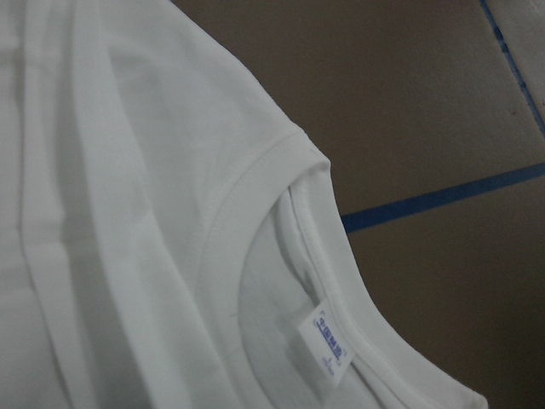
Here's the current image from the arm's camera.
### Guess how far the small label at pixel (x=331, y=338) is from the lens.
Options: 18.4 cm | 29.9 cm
18.4 cm

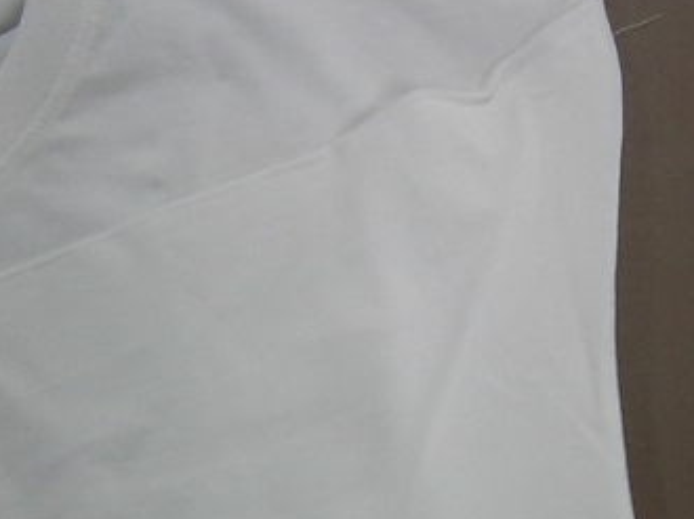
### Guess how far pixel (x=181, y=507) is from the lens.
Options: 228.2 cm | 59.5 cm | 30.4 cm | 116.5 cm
30.4 cm

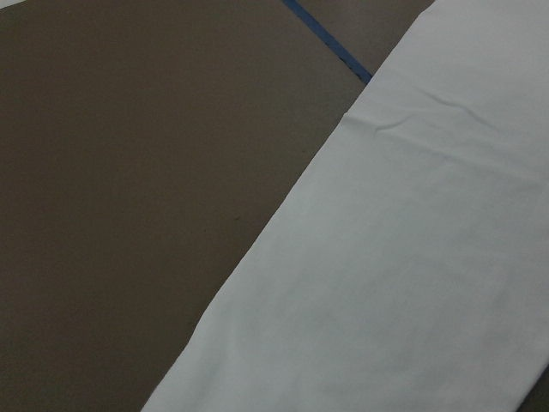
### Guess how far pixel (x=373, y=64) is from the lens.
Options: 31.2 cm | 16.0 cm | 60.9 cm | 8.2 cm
31.2 cm

